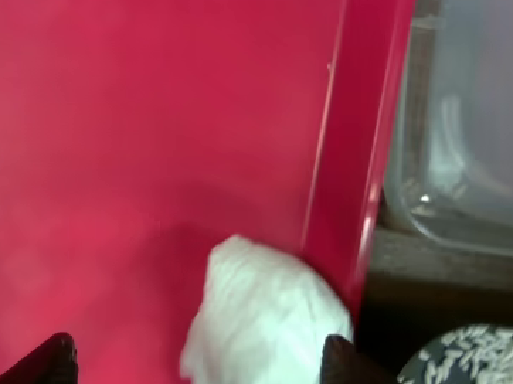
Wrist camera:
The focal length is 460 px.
In the left-right direction, the red tray seen at (43, 115) is displaced from the claw by 5 cm left.
In the gripper's forward direction, the gap from the tips to the red tray seen at (43, 115) measures 6 cm.
